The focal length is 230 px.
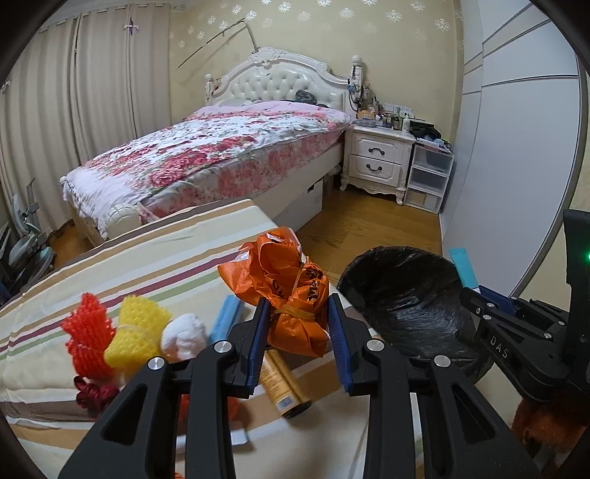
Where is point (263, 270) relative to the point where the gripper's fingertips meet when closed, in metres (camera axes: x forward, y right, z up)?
(-0.007, -0.019, 0.022)

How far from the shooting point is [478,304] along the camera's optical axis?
140mm

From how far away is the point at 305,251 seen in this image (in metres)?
1.26

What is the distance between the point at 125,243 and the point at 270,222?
244 mm

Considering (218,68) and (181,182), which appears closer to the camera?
(181,182)

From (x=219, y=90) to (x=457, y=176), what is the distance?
2.65 m

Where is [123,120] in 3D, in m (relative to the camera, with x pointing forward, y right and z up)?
(1.781, -2.105, 1.537)

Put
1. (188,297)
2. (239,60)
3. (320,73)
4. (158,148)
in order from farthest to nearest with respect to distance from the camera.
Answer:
(239,60), (320,73), (158,148), (188,297)

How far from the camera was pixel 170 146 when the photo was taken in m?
0.82

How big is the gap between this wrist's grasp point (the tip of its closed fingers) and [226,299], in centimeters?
9.3

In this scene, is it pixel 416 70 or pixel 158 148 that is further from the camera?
pixel 416 70

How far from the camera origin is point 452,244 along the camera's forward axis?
1.05 meters

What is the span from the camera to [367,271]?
1.225 feet

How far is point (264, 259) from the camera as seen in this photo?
0.12 meters

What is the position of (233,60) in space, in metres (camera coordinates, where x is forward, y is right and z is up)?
(1.889, -0.751, 2.189)

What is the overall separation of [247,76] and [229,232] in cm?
248.8

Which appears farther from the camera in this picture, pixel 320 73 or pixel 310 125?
pixel 320 73

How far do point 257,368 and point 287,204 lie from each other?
112.0 centimetres

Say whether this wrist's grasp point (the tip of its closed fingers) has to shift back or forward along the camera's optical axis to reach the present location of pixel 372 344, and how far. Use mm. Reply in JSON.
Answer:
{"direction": "back", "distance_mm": 56}

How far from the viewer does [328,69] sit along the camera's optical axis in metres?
1.60

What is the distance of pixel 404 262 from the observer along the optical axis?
0.39 metres

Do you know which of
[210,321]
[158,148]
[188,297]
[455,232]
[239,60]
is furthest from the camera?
[239,60]

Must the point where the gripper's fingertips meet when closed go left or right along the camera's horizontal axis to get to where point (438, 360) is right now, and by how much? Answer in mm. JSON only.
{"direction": "right", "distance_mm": 50}

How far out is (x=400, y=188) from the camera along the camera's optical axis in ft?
5.28

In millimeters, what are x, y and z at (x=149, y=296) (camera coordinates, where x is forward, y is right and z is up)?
(213, -170, -55)

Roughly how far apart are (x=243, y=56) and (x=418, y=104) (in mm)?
1932

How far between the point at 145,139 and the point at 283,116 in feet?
3.29
